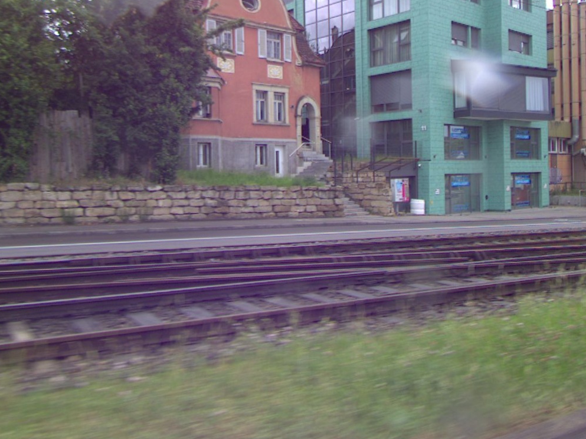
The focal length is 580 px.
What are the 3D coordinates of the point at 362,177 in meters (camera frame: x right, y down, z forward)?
(3.55, -2.14, 30.36)

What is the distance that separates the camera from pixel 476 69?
117 feet

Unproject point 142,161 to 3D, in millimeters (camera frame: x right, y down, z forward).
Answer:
(-5793, -2157, 21876)

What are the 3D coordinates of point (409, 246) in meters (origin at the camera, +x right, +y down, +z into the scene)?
(2.55, 0.55, 13.15)

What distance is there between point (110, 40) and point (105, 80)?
57.6 inches

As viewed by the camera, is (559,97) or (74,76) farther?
(559,97)

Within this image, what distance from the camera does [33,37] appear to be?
18745 mm

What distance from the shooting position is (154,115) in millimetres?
21264

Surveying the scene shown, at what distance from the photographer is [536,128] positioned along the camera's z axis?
41.8 m

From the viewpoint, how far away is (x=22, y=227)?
1684 cm

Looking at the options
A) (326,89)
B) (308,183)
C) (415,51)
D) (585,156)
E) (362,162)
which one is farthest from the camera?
(585,156)

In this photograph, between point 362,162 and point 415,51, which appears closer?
point 362,162

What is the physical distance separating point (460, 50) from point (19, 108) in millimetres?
27544

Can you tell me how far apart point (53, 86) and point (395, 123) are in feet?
92.8

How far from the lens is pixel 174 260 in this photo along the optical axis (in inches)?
398

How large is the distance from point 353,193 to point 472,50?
1578 cm

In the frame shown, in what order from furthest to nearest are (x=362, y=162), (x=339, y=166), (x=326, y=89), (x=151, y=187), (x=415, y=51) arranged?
1. (x=326, y=89)
2. (x=415, y=51)
3. (x=362, y=162)
4. (x=339, y=166)
5. (x=151, y=187)

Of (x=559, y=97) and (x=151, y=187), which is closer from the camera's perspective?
(x=151, y=187)

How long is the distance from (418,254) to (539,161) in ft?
115

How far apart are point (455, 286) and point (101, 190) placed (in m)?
15.1

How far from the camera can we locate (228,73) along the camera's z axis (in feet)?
96.6

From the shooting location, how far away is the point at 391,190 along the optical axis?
90.1 feet

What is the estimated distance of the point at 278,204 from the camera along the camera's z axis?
2369cm
